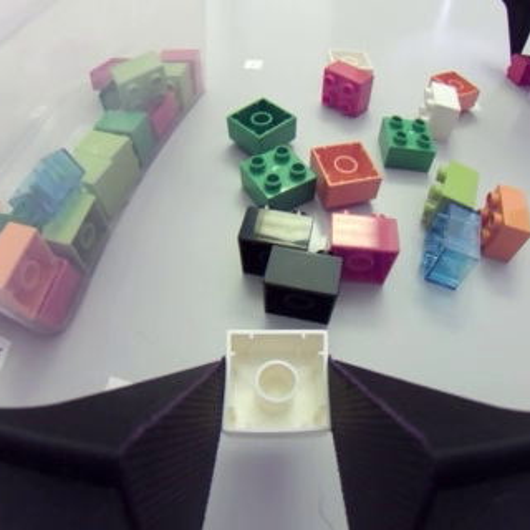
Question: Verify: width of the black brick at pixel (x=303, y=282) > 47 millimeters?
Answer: No

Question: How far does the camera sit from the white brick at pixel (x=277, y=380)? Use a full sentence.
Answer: The estimated depth of the white brick at pixel (x=277, y=380) from the camera is 114 millimeters.

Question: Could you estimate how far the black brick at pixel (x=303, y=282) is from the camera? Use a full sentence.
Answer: The black brick at pixel (x=303, y=282) lies at roughly 153 millimeters from the camera.

